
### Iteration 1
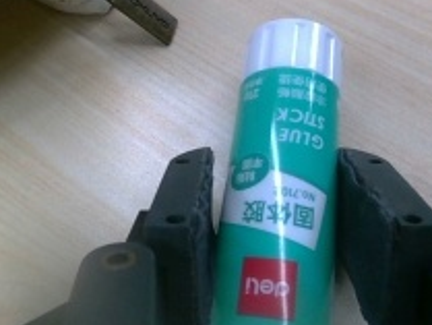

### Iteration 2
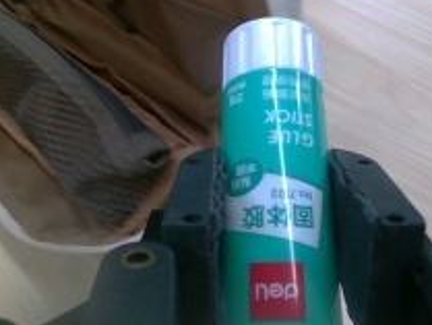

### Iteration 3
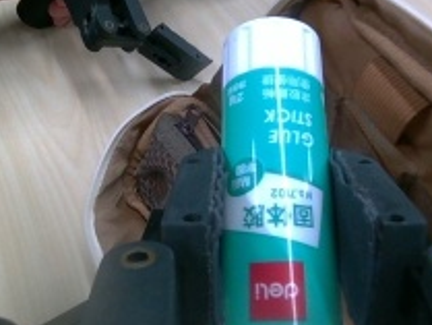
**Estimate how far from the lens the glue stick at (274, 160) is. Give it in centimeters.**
9.5 centimeters.

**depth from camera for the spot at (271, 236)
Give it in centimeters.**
8.9 centimeters.

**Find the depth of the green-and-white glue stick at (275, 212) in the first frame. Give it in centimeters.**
8.5 centimeters.

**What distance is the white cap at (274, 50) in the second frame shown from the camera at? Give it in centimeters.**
11.3 centimeters.

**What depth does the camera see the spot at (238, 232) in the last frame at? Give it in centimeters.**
9.2 centimeters.

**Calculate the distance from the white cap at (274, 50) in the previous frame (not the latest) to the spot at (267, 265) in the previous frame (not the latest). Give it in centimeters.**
5.5 centimeters.

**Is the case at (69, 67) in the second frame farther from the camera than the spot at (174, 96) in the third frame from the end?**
Yes.

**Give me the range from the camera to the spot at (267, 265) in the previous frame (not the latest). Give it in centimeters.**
8.6 centimeters.

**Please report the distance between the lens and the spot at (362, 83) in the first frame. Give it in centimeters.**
13.0 centimeters.

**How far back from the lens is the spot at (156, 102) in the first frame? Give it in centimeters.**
13.0 centimeters.

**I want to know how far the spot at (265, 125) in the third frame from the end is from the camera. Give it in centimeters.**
9.2 centimeters.

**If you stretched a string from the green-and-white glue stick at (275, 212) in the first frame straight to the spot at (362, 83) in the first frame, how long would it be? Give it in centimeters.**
6.4 centimeters.

